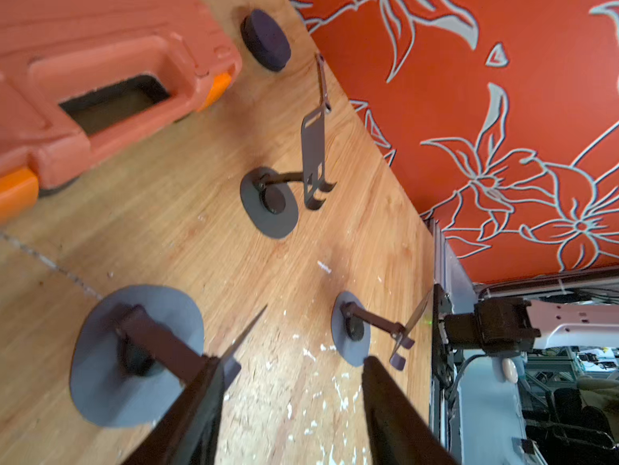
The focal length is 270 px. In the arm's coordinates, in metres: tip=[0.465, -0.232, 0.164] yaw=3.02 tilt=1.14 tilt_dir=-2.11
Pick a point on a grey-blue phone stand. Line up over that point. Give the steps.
Grey-blue phone stand: at (136, 350)
Spot straight below the gripper: (157, 374)
Offset right in the image: about -0.017 m
Offset up in the image: about 0.012 m
Image right, in the arm's axes = (cos(yaw), sin(yaw)) = (cos(3.02), sin(3.02)) = (-0.993, 0.121)
Image up, in the arm's axes = (-sin(yaw), cos(yaw)) = (-0.121, -0.993)
Move = offset right * image right + offset up * image up = -0.017 * (-0.993, 0.121) + 0.012 * (-0.121, -0.993) = (0.015, -0.014) m
Goal = tip + move = (0.465, -0.232) + (0.015, -0.014) = (0.480, -0.246) m
Length of the move = sqrt(0.015^2 + (-0.014)^2) = 0.021 m
Already lined up (within 0.02 m)? 0.021 >= 0.02, so no
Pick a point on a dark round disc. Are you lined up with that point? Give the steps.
Dark round disc: at (264, 40)
Spot straight below the gripper: (157, 374)
Offset right in the image: about 0.046 m
Offset up in the image: about 0.392 m
Image right, in the arm's axes = (cos(yaw), sin(yaw)) = (cos(3.02), sin(3.02)) = (-0.993, 0.121)
Image up, in the arm's axes = (-sin(yaw), cos(yaw)) = (-0.121, -0.993)
Move = offset right * image right + offset up * image up = 0.046 * (-0.993, 0.121) + 0.392 * (-0.121, -0.993) = (-0.093, -0.384) m
Goal = tip + move = (0.465, -0.232) + (-0.093, -0.384) = (0.372, -0.616) m
Length of the move = sqrt((-0.093)^2 + (-0.384)^2) = 0.395 m
Lined up (within 0.02 m)? 0.395 >= 0.02, so no
